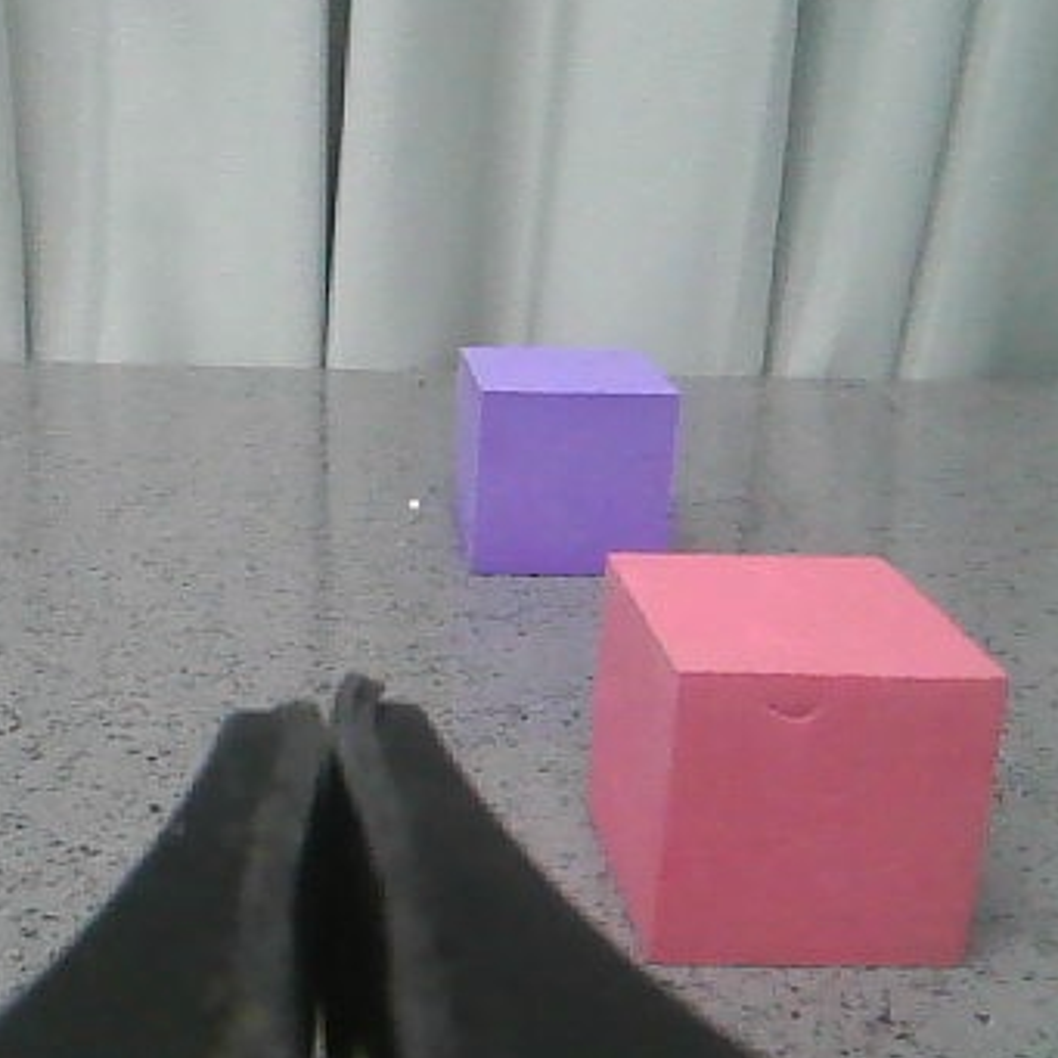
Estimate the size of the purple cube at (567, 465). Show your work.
Real size ≈ 7.2 cm
Opposite edges: (567, 349), (567, 572)
Size in pixels = 572 − 349 = 223 px
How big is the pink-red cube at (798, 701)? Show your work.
Real size ≈ 8.0 cm
Opposite edges: (798, 560), (798, 963)
Size in pixels = 963 − 560 = 403 px
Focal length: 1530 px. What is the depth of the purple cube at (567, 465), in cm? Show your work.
Distance = focal length × real size ÷ size in pixels = 1530 × 7.2 ÷ 223 = 49.4 cm
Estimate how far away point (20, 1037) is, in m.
0.070
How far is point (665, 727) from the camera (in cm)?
28.1
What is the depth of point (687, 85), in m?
0.672
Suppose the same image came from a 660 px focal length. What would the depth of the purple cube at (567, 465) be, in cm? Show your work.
Distance = focal length × real size ÷ size in pixels = 660 × 7.2 ÷ 223 = 21.3 cm
